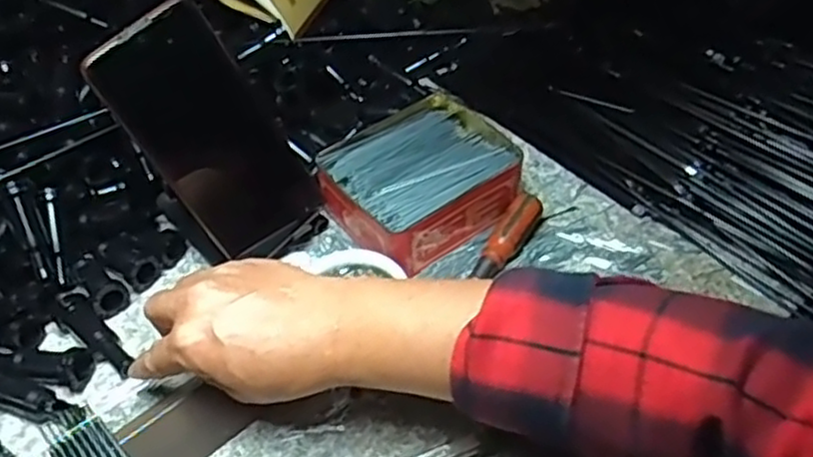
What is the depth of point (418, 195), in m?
0.499
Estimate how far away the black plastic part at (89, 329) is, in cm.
46.4
